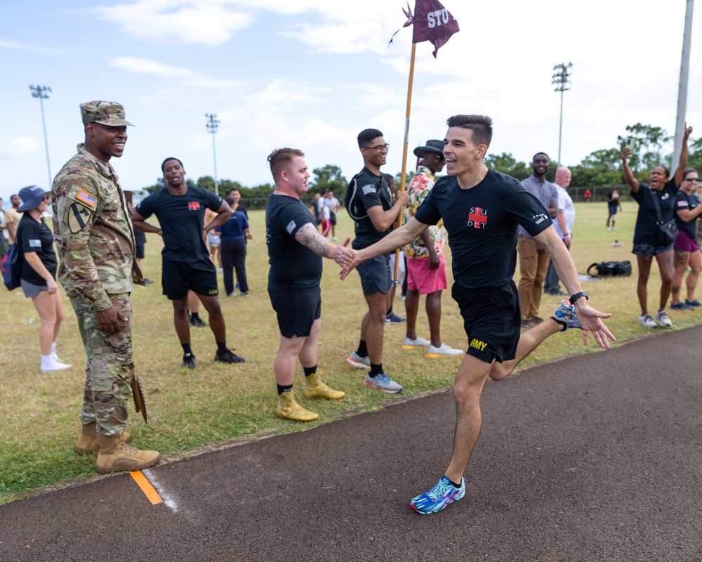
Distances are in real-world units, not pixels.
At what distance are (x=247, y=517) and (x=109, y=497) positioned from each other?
97 cm

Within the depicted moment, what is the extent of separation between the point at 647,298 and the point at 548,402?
494cm

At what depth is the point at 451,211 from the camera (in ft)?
10.5

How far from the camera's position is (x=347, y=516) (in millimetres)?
3029

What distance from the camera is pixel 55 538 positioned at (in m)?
2.90

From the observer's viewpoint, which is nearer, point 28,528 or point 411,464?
point 28,528

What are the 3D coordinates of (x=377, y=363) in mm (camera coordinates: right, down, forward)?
(256, 803, 4984)

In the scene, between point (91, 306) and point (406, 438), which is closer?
point (91, 306)

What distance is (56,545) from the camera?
112 inches

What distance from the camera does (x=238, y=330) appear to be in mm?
7457

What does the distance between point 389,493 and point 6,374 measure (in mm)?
4853

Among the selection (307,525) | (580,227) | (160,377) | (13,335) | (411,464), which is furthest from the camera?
(580,227)

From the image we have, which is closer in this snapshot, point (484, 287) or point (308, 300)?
point (484, 287)

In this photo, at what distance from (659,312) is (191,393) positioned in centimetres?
619

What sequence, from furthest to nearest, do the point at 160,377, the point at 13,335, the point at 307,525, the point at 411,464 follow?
the point at 13,335 > the point at 160,377 > the point at 411,464 > the point at 307,525

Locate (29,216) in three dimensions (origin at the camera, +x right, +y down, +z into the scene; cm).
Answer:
(-345, -69, 550)

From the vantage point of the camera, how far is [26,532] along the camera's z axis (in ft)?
9.68

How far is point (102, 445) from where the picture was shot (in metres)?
3.61

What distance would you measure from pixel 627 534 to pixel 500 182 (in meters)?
2.08

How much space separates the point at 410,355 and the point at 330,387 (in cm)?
128

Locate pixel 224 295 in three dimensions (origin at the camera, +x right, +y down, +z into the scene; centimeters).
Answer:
(-256, 29, 1033)

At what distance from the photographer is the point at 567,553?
2.65 meters

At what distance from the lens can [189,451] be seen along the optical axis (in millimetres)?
3887
